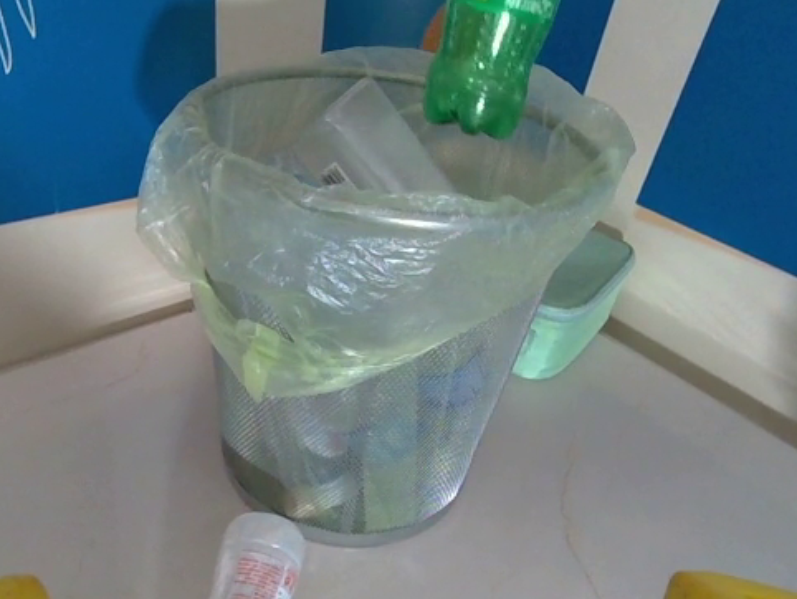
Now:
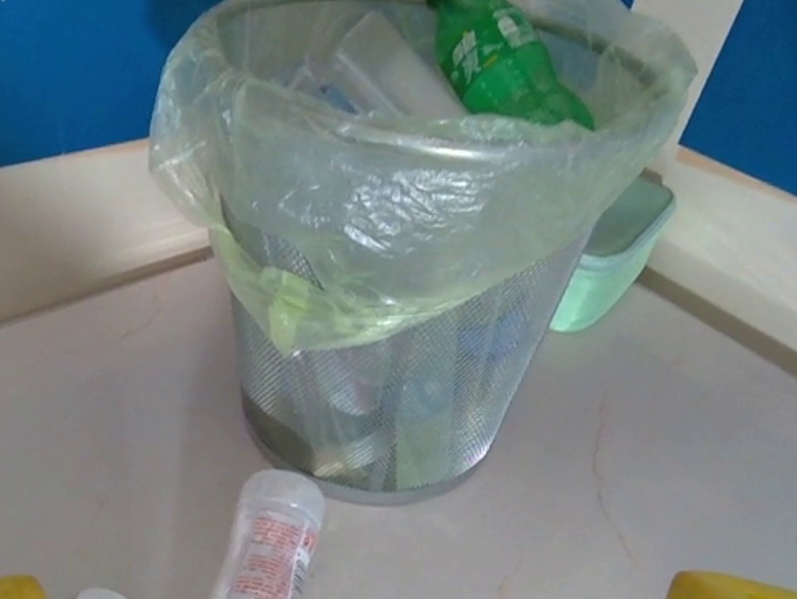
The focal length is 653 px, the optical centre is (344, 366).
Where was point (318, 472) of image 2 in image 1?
[292, 514]
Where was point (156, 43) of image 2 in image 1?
[147, 116]
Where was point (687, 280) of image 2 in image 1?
[649, 329]
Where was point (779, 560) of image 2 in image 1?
hidden
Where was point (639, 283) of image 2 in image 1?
[604, 332]
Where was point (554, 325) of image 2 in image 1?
[522, 372]
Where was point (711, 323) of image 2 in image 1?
[672, 370]
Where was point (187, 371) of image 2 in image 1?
[173, 418]
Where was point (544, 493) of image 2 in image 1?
[515, 534]
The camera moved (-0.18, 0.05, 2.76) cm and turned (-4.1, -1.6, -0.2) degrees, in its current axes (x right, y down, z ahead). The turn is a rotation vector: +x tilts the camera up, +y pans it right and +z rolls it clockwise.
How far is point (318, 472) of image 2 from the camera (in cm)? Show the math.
In image 1: (292, 514)
Lens distortion: small
Without the rotation = (292, 514) rotated by (4.1, 1.6, 0.2) degrees = (310, 465)
Parallax in x = 310 - 318 = -8 px, too small to triangulate
Depth by eye ≈ 46.1 cm
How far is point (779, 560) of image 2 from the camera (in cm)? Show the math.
In image 1: hidden, so can't triangulate
Depth by eye ≈ 46.7 cm
